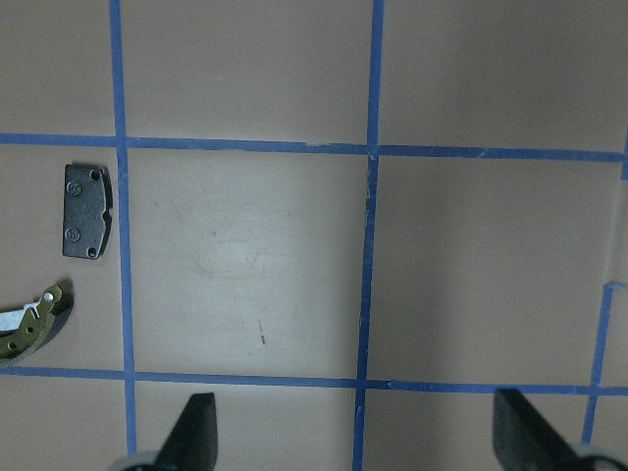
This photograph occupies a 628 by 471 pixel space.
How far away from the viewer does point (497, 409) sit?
0.468 feet

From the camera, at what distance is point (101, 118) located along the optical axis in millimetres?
428

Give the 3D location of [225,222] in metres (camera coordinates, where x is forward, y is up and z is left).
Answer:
(0.443, 0.015, 0.089)

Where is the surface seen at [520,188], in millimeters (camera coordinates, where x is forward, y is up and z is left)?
(435, 46, -195)

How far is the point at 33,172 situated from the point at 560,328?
1.775ft

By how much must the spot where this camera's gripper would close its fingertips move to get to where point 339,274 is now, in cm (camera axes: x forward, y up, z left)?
(29.1, 2.1, -1.0)

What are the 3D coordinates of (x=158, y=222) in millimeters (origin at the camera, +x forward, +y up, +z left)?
(444, 15, 154)

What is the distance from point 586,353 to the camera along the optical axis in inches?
18.21

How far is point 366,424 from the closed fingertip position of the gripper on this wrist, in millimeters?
349

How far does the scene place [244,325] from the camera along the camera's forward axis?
461 mm

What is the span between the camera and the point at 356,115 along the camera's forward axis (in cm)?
42.5

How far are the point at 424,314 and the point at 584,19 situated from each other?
1.014ft

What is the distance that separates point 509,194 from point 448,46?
149 mm

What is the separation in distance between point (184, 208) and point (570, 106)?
37.5 centimetres

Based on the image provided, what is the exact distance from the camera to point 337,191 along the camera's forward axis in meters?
0.437

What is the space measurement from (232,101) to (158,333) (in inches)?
9.52

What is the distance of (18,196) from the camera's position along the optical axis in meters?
0.441

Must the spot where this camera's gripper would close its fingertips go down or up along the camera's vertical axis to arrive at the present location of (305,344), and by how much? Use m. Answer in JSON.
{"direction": "down", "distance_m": 0.052}

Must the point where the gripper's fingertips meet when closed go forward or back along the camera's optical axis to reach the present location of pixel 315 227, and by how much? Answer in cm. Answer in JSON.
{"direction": "forward", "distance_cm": 28.3}

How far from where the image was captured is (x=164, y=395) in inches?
18.70

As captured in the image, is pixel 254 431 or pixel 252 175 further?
pixel 254 431

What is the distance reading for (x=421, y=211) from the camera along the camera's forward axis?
17.30 inches

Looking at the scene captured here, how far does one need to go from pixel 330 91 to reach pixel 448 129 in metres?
0.116

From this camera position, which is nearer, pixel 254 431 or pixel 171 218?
pixel 171 218

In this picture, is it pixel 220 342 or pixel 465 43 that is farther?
pixel 220 342
